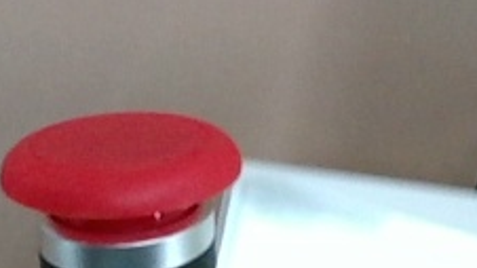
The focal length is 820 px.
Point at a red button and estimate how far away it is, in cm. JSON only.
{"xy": [117, 176], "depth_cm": 12.8}
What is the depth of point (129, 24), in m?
0.356
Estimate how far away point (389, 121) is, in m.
0.381
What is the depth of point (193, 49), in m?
0.362
